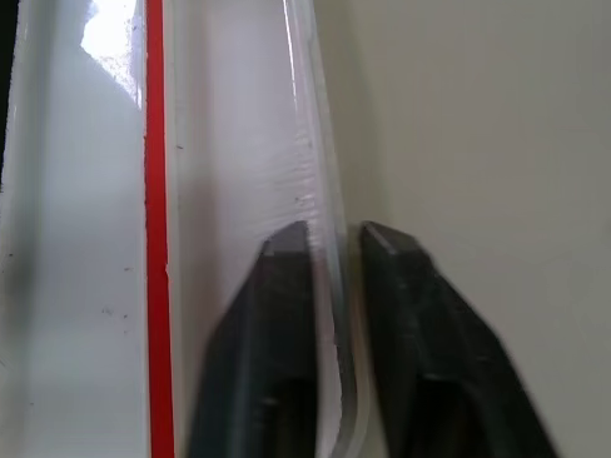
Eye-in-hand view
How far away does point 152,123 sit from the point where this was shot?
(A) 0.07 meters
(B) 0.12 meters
B

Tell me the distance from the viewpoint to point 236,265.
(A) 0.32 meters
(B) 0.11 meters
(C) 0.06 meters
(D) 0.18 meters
B

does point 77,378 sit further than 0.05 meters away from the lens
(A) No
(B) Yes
B

